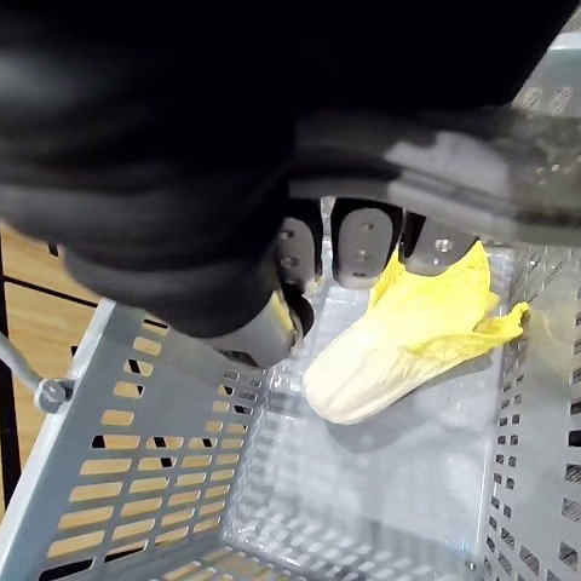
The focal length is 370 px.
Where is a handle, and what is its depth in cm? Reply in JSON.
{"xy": [551, 145], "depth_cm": 5.6}
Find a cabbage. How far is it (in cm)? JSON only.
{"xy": [407, 345], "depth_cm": 27.5}
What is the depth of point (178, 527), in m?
0.280
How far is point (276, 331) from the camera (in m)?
0.097
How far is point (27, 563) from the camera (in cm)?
18.1
